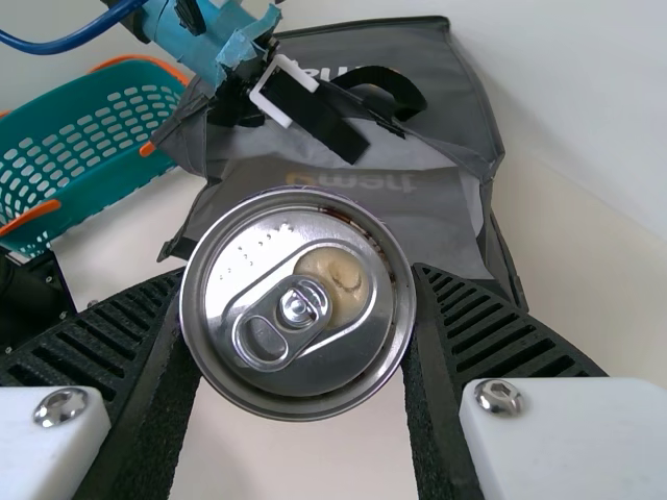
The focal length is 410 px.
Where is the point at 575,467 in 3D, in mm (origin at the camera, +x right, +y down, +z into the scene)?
(32, 29, 53)

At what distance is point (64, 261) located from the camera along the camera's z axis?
55.5 cm

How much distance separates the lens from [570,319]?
1.420 ft

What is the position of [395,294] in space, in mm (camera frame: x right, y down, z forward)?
(14, 10, 95)

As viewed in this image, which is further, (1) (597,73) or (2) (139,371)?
(1) (597,73)

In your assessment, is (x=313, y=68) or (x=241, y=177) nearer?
(x=241, y=177)

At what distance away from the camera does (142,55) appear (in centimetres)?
72.3

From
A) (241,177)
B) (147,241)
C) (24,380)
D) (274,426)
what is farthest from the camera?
(147,241)

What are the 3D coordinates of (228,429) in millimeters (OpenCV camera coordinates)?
(-107, 183, 414)

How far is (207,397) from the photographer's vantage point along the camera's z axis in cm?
43.4

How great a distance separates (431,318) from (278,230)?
0.041m

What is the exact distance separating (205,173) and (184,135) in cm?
3.3

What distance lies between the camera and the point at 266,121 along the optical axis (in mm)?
314

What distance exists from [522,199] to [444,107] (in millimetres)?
223

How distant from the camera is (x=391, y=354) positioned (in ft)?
0.311

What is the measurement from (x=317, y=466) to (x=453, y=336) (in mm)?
355

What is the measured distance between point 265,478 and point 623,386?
1.293ft

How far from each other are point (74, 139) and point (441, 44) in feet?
2.138

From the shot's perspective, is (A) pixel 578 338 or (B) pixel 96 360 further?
(A) pixel 578 338

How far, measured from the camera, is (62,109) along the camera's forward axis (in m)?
0.689

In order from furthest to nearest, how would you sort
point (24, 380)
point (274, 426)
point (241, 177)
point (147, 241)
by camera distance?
point (147, 241) → point (274, 426) → point (241, 177) → point (24, 380)

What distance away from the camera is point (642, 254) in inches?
18.16

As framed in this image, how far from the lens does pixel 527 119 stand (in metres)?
0.520
